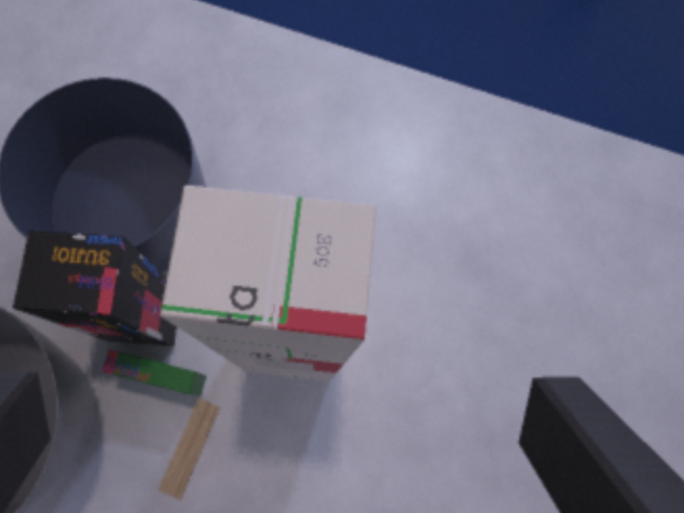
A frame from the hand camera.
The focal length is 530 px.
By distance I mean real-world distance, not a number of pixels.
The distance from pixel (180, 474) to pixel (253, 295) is 27.8 centimeters.
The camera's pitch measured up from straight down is 17°.
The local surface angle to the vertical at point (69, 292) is 90°.
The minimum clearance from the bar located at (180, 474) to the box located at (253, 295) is 3.4 centimeters.
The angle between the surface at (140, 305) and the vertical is 0°.
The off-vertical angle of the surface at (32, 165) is 3°.
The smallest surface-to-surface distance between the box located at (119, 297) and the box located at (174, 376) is 1.0 centimeters.
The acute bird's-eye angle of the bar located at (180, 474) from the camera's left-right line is 69°.
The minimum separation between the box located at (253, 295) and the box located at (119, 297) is 6.0 centimeters.
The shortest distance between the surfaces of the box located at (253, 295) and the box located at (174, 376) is 3.1 centimeters.
